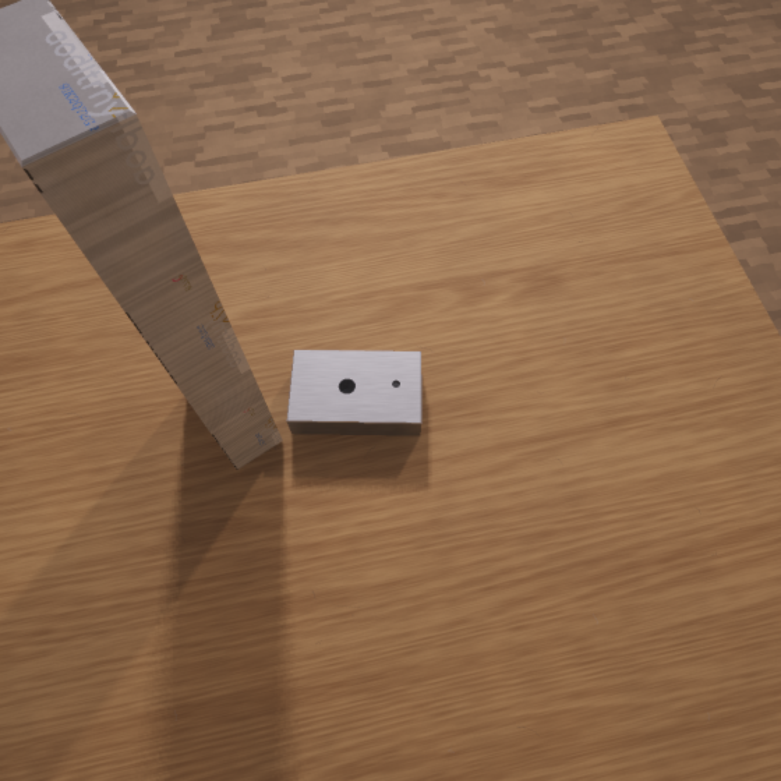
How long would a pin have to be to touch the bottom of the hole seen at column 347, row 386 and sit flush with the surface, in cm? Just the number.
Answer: 1
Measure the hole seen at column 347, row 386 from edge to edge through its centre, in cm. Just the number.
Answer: 1
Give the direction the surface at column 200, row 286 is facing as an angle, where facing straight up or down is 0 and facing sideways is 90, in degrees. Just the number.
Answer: 90
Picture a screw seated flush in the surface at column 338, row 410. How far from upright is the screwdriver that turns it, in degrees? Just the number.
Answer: 0
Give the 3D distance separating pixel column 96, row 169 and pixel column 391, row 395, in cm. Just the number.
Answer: 19
